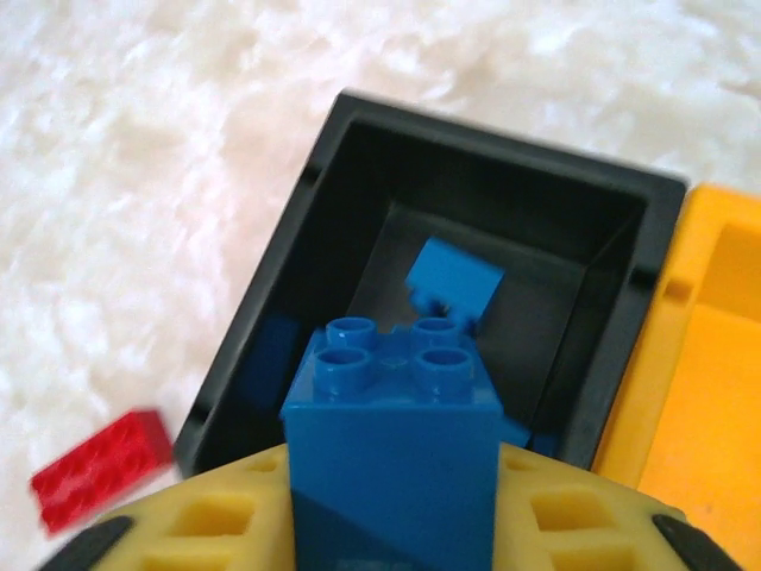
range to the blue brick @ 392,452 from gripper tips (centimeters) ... 2.7
